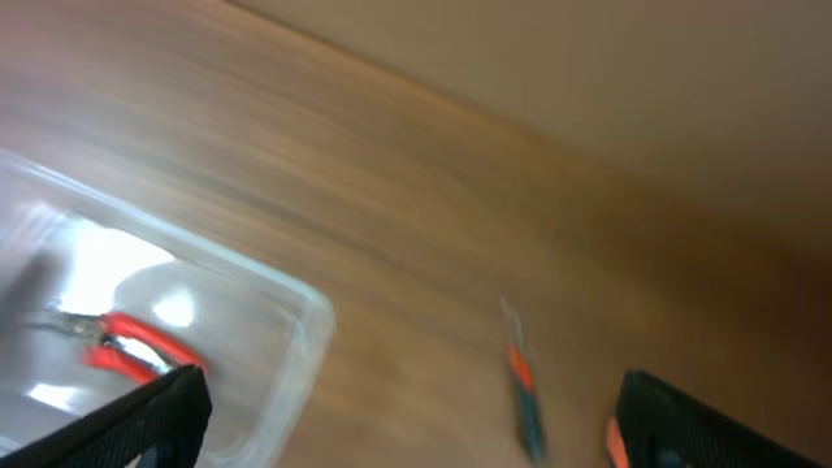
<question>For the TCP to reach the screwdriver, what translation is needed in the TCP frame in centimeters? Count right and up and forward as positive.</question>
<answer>[11.9, -28.2, 24.0]</answer>
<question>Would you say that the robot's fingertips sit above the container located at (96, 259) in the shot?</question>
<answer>no</answer>
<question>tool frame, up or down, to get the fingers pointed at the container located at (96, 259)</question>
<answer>down</answer>
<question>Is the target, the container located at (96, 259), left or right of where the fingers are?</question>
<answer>left</answer>
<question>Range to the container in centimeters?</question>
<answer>40.5</answer>
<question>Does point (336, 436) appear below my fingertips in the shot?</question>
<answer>yes</answer>
